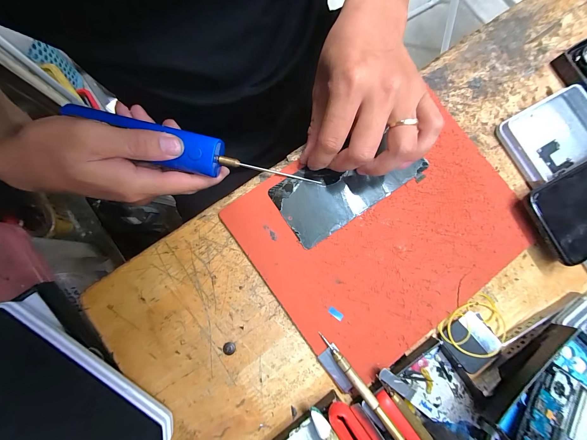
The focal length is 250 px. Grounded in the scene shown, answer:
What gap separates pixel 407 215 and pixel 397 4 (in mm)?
183

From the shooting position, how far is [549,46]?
0.936 feet

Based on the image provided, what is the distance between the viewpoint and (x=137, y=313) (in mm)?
222

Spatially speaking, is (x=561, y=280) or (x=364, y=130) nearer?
(x=364, y=130)

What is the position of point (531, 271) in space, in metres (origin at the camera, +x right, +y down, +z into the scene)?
(0.237, 0.051, 0.247)

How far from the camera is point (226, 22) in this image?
26.5 centimetres

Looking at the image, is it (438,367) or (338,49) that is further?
(438,367)

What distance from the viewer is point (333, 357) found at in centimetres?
21.8

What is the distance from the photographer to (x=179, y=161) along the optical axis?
0.219 meters

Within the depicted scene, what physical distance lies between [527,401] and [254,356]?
8.40 inches

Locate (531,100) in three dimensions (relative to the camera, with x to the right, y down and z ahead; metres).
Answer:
(0.265, -0.133, 0.276)

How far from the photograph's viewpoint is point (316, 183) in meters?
0.243

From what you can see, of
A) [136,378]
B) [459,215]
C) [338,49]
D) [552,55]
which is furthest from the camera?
[552,55]

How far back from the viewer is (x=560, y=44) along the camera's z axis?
284 mm

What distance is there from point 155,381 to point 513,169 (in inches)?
15.94

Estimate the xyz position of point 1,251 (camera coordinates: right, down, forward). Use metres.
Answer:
(-0.295, 0.032, 0.252)

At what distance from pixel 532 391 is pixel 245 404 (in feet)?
0.742

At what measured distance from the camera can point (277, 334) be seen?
0.227 meters

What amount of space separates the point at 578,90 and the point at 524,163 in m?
0.101

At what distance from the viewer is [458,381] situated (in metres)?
0.222

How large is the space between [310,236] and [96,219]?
1.240 ft

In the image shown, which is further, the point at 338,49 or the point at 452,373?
the point at 452,373

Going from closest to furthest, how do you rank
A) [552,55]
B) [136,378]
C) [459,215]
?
[136,378], [459,215], [552,55]
